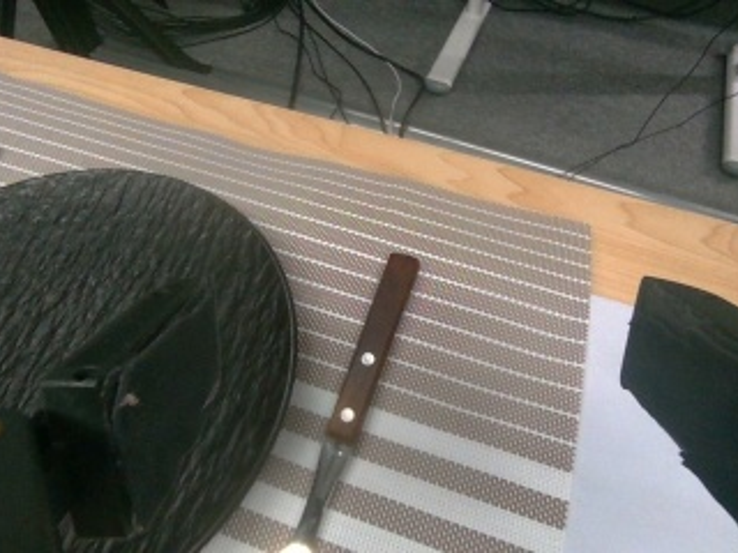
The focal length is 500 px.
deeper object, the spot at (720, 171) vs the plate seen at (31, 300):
The spot at (720, 171).
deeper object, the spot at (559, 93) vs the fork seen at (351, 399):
The spot at (559, 93).
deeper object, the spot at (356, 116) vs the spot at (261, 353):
The spot at (356, 116).
